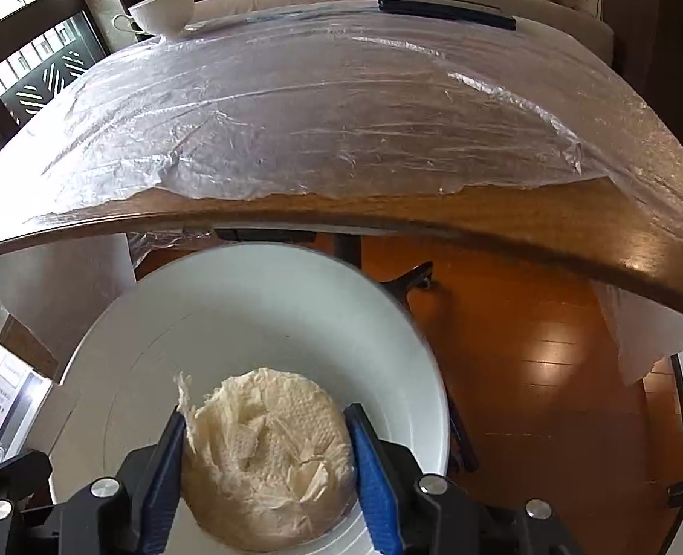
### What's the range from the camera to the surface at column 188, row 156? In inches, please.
7.3 in

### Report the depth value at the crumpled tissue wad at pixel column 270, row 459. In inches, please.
3.5 in

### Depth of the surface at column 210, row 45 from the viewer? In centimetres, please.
32.8 cm

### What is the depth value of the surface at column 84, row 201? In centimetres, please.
17.6 cm

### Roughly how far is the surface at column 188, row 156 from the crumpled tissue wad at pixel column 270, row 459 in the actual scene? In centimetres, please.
16.3 cm

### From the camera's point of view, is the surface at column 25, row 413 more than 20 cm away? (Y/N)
N

